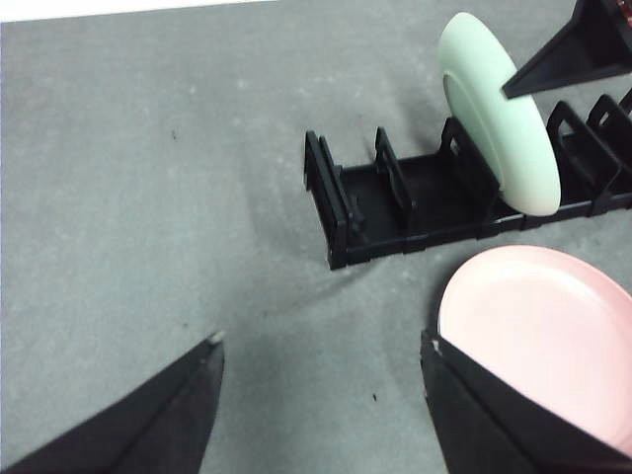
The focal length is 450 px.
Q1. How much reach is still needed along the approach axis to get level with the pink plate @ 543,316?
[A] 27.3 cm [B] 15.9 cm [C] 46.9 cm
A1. A

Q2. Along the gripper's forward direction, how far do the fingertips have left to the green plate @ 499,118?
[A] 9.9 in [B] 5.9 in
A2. A

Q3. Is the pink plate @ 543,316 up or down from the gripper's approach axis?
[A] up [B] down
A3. B

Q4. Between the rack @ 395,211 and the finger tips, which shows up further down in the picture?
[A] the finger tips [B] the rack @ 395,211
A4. A

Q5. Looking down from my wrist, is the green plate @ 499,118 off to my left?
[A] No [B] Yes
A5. A

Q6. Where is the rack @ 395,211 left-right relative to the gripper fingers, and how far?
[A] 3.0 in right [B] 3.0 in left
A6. A

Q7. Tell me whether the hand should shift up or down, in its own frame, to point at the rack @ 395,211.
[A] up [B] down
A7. B

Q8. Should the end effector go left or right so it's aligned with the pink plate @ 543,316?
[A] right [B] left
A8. A

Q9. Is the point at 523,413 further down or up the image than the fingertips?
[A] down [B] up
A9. A

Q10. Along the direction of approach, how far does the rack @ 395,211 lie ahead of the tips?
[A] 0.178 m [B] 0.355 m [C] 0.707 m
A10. B

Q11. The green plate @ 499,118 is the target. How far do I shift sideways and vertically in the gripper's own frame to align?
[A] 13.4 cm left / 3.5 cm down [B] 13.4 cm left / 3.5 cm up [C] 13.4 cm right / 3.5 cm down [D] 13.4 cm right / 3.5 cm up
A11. D

